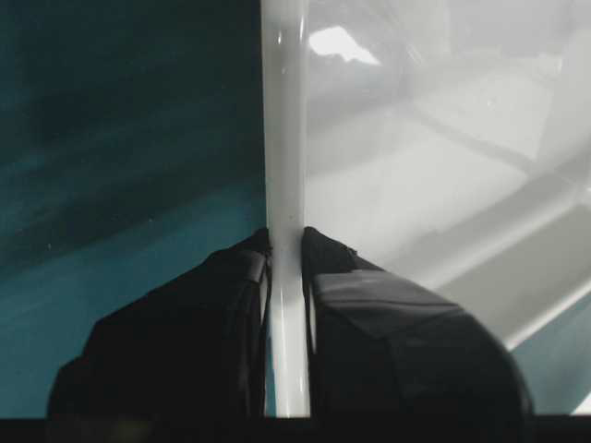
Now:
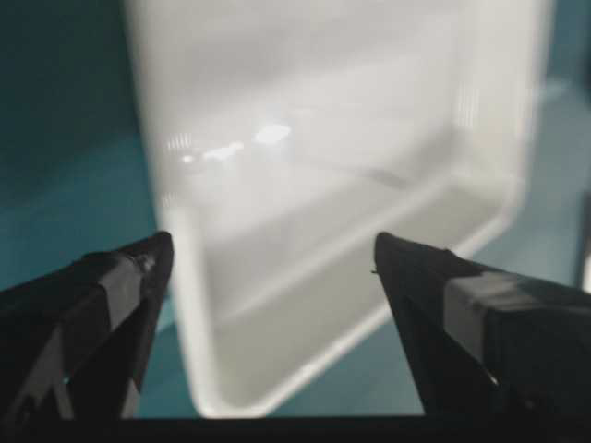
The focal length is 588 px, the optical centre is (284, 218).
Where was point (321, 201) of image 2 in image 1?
[477, 218]
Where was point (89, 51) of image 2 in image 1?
[252, 20]
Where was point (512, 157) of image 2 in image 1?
out of view
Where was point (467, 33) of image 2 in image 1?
out of view
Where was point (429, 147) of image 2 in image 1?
out of view
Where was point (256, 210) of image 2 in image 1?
[404, 224]
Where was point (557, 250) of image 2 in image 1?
out of view
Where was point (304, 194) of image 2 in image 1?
[459, 209]
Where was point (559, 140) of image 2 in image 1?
out of view
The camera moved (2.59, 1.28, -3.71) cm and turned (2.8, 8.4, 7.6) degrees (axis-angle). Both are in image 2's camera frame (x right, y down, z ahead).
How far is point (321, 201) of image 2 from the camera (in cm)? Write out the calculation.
In image 1: (477, 218)
Lens distortion: small
Without the rotation = (477, 218) rotated by (-2.8, -8.4, -7.6) degrees = (386, 227)
Shift in x = 386 - 321 = 65 px
Pixels from centre = 386 - 284 = 102 px
Depth = (focal length × move right - pixels from centre × move ahead) / shift = (588 × 2.59 - 102 × (-3.71)) / 65 = (1522.92 - (-378.42)) / 65 = 1901.34 / 65 = 29.3 cm
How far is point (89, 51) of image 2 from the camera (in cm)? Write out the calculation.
In image 1: (252, 20)
Lens distortion: small
Without the rotation = (252, 20) rotated by (-2.8, -8.4, -7.6) degrees = (141, 59)
Shift in x = 141 - 89 = 52 px
Pixels from centre = 141 - 284 = -143 px
Depth = (focal length × move right - pixels from centre × move ahead) / shift = (588 × 2.59 - (-143) × (-3.71)) / 52 = (1522.92 - 530.53) / 52 = 992.39 / 52 = 19.1 cm
